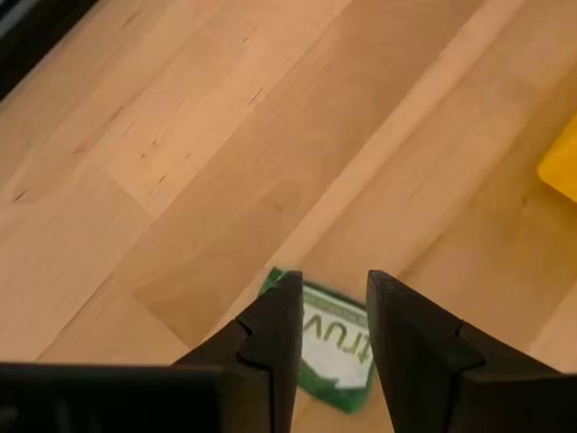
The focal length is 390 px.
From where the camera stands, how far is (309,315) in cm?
14.3

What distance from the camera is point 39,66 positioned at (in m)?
0.17

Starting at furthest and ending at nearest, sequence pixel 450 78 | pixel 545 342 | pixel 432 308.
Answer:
1. pixel 450 78
2. pixel 545 342
3. pixel 432 308

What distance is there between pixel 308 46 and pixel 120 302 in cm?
12.9

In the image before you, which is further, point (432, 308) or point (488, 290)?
point (488, 290)

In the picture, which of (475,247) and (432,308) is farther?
(475,247)

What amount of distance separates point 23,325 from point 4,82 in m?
0.11

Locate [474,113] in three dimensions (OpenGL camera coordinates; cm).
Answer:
(7.4, 4.1, -15.6)

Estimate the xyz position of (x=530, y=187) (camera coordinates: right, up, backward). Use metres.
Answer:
(0.093, 0.011, -0.148)

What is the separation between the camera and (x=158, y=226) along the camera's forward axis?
0.504 ft

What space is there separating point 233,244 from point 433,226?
0.08 metres

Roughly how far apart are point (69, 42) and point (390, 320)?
0.18 metres

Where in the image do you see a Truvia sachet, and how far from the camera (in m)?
[334,347], 0.140 m

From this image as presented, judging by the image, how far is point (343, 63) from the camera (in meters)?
0.16

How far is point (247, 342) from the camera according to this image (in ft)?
0.22

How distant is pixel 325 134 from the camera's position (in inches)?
6.20

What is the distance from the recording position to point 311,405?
137 millimetres

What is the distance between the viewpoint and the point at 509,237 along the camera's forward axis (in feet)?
0.48
